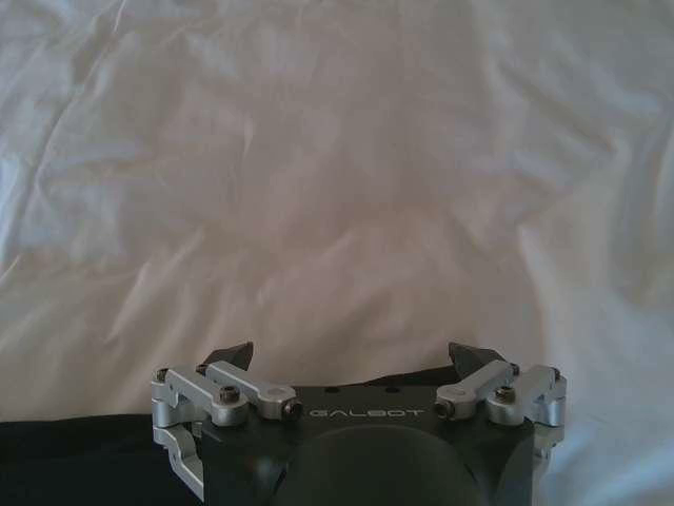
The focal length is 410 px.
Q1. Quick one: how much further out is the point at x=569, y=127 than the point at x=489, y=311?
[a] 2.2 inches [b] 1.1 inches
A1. a

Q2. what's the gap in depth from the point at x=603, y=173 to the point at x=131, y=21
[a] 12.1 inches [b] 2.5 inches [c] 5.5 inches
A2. c

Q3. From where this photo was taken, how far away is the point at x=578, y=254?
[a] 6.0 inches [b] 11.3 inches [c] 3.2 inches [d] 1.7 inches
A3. b

